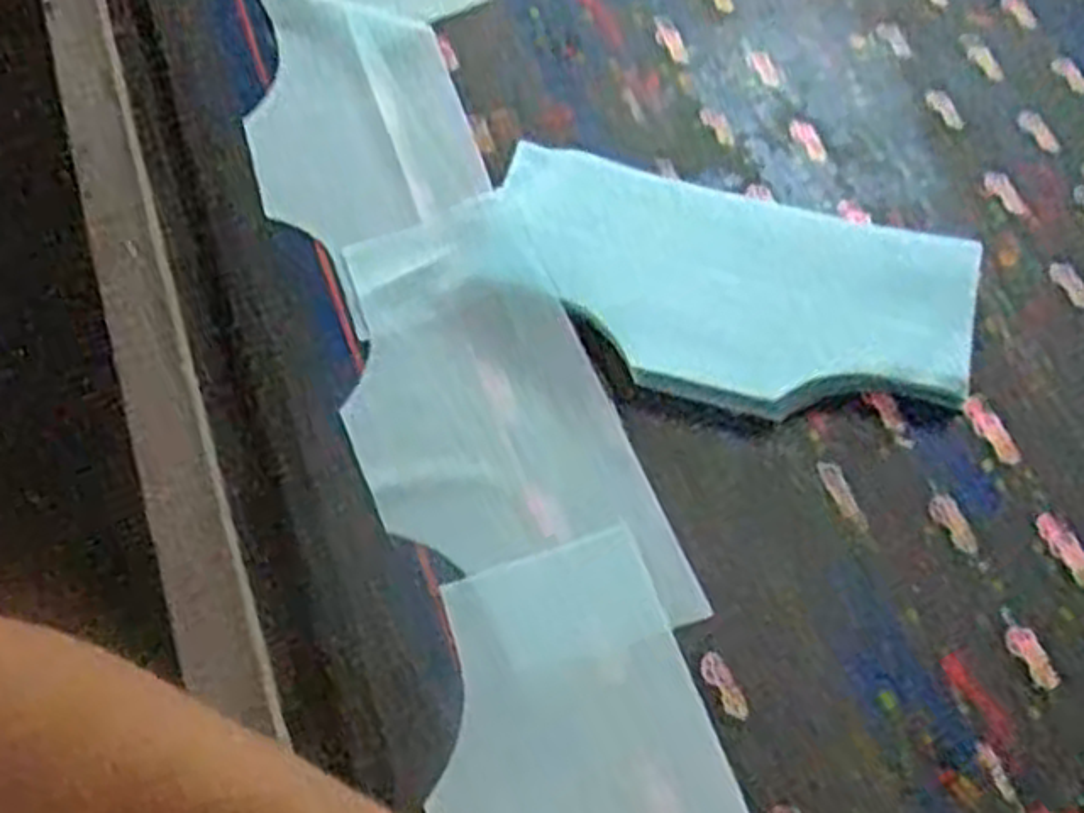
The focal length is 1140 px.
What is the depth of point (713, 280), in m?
0.65
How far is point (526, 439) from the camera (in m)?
0.61
